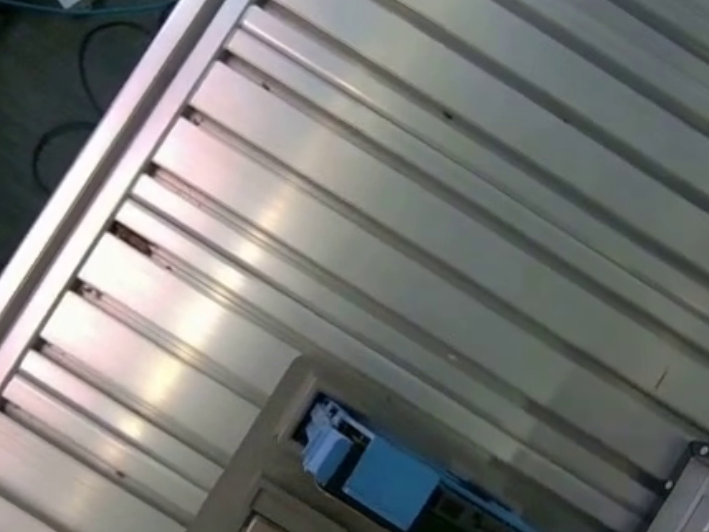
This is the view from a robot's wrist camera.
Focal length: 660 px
- the spot at 205,263 camera depth: 0.378 m
- more distant: the spot at 19,213 or the disk at 389,481: the spot at 19,213
- viewer distance to the spot at 632,86: 0.418 m
- the spot at 420,450 depth value: 0.371 m
- camera-to-spot at 407,266 distance: 0.389 m
